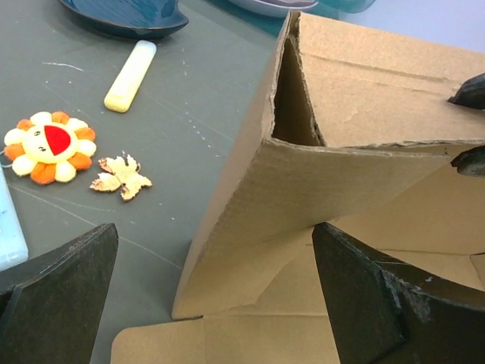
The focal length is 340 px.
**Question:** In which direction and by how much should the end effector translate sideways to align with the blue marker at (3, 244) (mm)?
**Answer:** Left by 133 millimeters

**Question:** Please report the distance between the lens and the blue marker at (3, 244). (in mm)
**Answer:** 215 millimeters

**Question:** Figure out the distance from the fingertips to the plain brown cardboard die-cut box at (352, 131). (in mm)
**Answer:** 75 millimeters

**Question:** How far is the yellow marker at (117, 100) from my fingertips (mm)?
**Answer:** 217 millimeters

